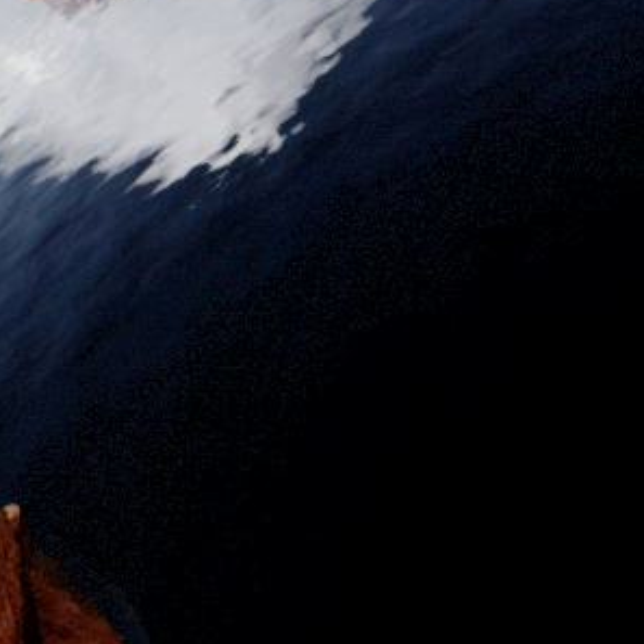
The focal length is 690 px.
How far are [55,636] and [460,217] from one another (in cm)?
2653

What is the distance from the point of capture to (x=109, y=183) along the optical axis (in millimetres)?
64696

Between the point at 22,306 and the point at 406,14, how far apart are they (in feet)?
130

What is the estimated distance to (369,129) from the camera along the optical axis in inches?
1856

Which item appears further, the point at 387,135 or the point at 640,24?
the point at 387,135

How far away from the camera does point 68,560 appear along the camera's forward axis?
36866mm

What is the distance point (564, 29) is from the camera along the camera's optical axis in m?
42.3

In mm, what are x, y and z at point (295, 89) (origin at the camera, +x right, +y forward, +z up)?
(-2243, 57269, 20325)

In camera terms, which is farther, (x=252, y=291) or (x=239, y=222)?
(x=239, y=222)

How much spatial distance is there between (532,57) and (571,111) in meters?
7.56

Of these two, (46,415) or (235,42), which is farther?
(235,42)

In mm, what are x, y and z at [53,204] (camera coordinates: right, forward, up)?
(-25790, 68211, 12077)

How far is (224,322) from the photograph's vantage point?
1654 inches

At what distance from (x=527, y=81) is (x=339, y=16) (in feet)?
95.5

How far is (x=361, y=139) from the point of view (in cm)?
4684

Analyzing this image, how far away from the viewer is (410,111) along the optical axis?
1801 inches

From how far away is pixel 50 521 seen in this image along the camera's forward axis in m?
39.3

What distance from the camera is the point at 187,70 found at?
2949 inches

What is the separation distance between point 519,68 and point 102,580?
119 ft

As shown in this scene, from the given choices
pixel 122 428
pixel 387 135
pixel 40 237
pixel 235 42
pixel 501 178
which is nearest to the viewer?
pixel 501 178

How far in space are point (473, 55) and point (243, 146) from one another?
20.1 meters

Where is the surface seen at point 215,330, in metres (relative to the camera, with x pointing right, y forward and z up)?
(-6.04, 41.93, 0.05)

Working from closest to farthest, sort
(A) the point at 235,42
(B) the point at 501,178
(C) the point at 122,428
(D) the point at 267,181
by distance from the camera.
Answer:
(B) the point at 501,178 < (C) the point at 122,428 < (D) the point at 267,181 < (A) the point at 235,42
